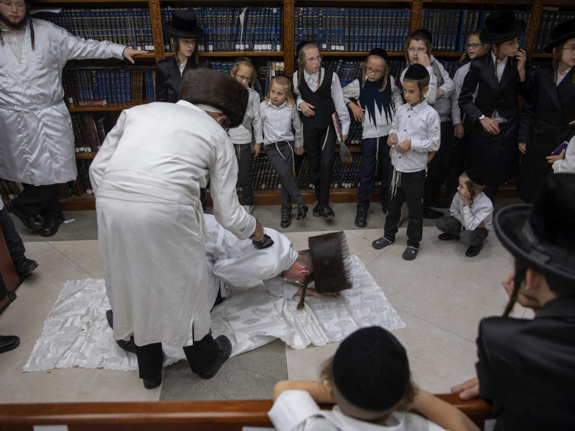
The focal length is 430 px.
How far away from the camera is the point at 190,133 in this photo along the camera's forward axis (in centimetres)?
162

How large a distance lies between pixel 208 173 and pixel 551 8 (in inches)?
135

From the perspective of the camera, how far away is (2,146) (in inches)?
126

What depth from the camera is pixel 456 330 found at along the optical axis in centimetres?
228

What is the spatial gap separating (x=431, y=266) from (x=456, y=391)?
1.89 metres

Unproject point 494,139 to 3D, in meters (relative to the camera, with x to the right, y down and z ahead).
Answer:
(1.54, -0.57, 3.20)

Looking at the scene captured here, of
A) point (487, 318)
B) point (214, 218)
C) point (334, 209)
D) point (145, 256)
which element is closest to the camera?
point (487, 318)

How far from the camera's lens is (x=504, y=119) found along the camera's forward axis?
3.17 m

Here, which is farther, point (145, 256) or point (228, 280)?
point (228, 280)

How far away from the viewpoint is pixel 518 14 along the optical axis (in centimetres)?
345

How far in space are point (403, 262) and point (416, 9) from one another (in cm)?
204

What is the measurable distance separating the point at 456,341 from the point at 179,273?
1.44 metres

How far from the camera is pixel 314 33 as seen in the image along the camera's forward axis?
11.5 ft

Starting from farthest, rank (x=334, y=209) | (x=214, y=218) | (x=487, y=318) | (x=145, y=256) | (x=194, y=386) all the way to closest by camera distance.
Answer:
(x=334, y=209)
(x=214, y=218)
(x=194, y=386)
(x=145, y=256)
(x=487, y=318)

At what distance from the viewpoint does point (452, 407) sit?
989 mm

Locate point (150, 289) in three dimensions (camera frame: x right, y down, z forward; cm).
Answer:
(-52, 28, 167)

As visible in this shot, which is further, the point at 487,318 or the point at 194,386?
the point at 194,386

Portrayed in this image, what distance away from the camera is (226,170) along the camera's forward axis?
1727 millimetres

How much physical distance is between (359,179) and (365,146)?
1.04 feet

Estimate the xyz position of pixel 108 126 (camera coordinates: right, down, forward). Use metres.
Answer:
(-1.59, -0.80, 3.89)

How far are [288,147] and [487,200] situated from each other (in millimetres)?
1531

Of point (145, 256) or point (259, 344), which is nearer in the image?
point (145, 256)

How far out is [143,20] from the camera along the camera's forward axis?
3429 millimetres
